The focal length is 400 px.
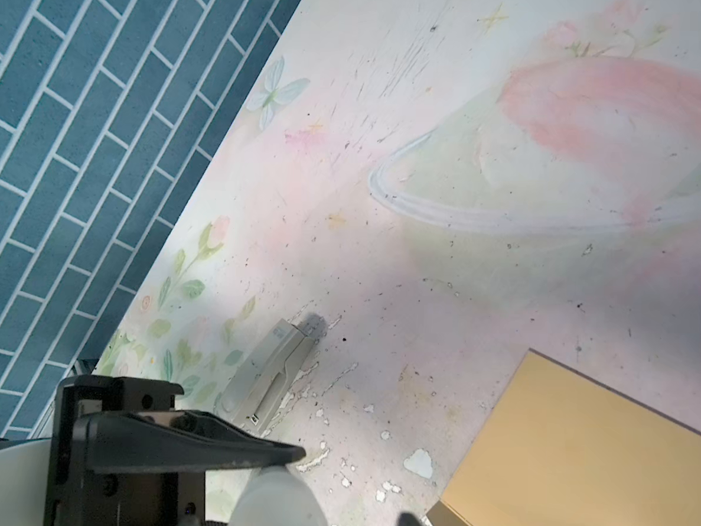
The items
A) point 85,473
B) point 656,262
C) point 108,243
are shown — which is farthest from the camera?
point 108,243

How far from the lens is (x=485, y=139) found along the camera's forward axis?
1.204 feet

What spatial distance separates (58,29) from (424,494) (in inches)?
24.42

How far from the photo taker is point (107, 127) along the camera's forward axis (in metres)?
0.54

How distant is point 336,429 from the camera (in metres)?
0.32

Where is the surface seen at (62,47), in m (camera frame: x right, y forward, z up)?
(-0.363, 0.480, 0.251)

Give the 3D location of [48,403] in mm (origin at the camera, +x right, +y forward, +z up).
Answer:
(-512, 589, -223)

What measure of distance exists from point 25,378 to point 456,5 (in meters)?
0.75

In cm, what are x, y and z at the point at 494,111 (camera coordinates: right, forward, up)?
(11.7, 37.4, 11.6)

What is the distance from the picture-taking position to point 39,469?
0.13m

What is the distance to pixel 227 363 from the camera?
0.42 metres

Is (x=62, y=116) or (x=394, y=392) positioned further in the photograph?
(x=62, y=116)

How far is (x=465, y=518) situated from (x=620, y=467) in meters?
0.09

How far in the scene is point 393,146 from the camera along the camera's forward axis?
1.374ft

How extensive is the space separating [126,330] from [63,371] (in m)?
0.16

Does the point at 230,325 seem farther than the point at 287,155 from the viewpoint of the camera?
No

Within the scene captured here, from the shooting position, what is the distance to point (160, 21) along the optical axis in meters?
0.55

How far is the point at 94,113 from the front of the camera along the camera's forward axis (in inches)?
20.67

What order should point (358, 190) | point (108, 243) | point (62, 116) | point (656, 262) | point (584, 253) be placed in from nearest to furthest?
point (656, 262)
point (584, 253)
point (358, 190)
point (62, 116)
point (108, 243)

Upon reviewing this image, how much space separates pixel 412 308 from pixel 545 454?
0.13 metres

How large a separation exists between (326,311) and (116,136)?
1.372 ft

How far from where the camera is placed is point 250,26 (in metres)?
0.65
